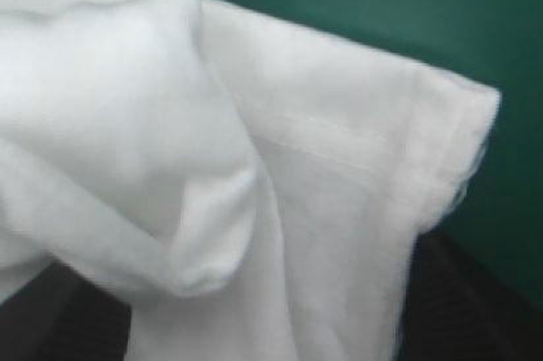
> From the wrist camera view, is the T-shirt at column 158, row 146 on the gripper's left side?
Yes
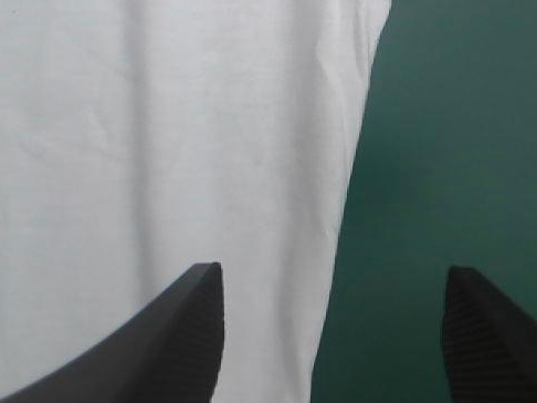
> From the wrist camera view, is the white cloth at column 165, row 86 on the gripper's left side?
Yes
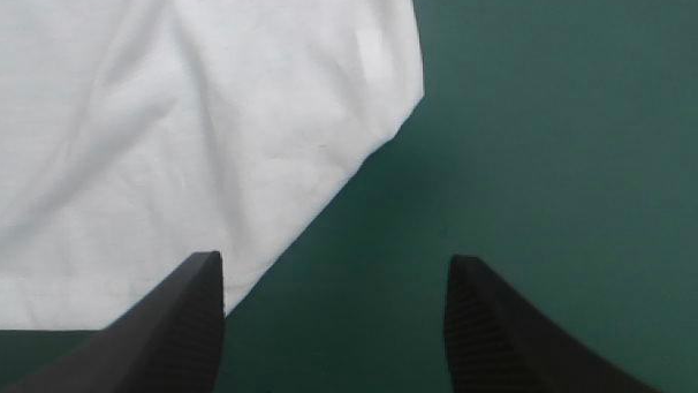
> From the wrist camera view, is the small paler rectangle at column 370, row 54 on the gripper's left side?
No
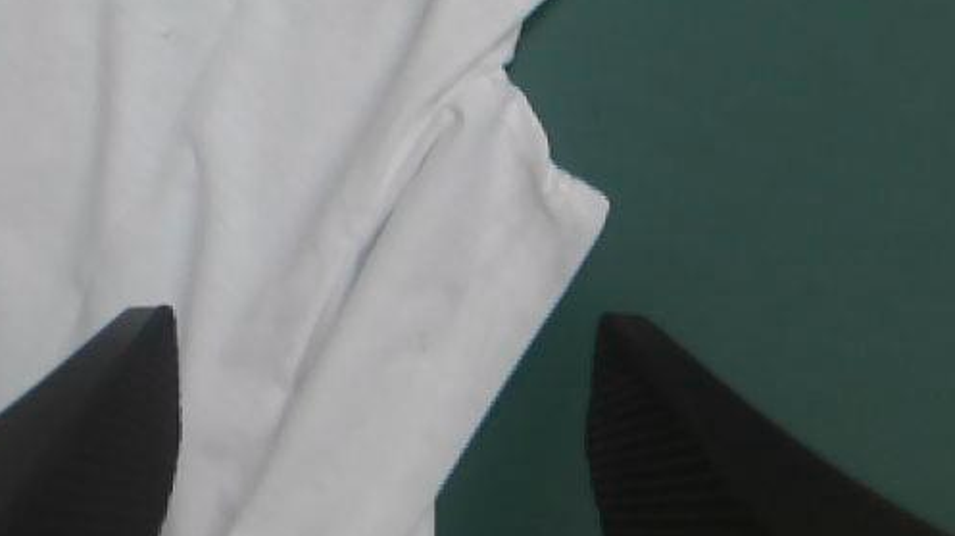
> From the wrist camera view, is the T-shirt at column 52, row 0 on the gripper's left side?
Yes
